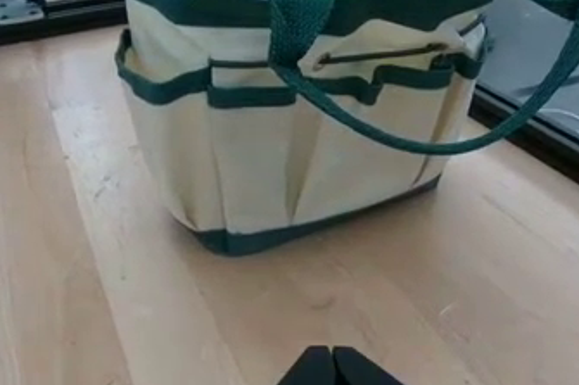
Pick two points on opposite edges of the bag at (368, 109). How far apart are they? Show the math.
Actual size ≈ 17.8 cm
Edge pixels: (129, 105), (535, 112)
Size in the image = √((535 − 129)² + (112 − 105)²) = 406 px
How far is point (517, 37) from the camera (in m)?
3.041
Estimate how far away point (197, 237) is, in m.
0.314
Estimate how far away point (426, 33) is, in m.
0.242
